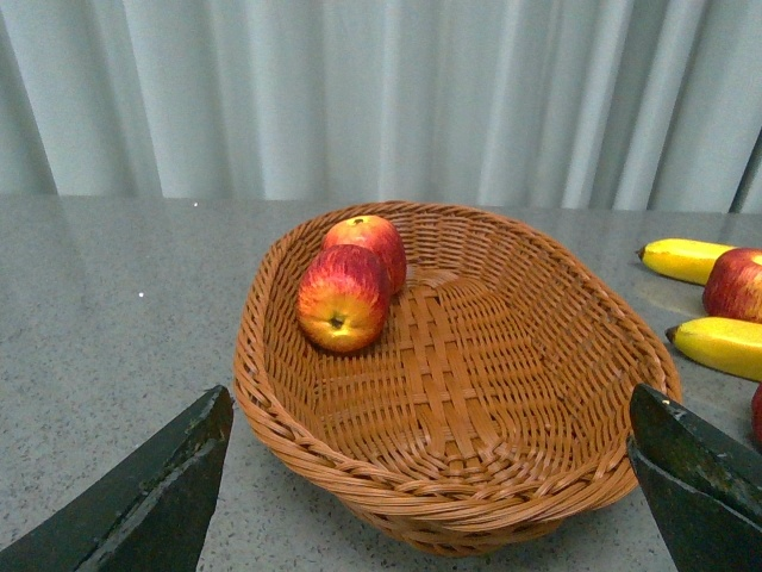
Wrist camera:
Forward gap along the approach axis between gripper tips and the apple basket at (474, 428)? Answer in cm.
12.3 centimetres
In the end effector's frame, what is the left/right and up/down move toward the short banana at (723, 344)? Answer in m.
0.242 metres right and 0.135 metres down
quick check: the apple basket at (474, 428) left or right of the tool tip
right
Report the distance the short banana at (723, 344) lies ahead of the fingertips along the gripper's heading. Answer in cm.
20.1 centimetres
